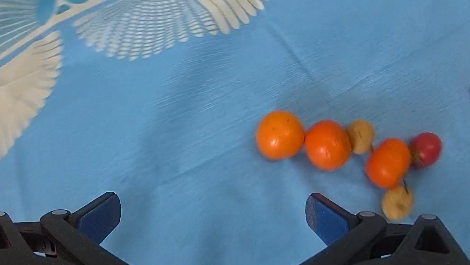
Is the claim 'the blue cloth at (143, 92) is not on the right side of the photo' correct? Yes.
Where should a robot be, left or right of the red fruit at (426, 146), to push it away from the side edge of the picture it's nearest? Right.
To crop away whatever lies beyond the orange fruit at (279, 137), on the side opposite the red fruit at (426, 146), which edge of the image would you trim, right or left? Left.
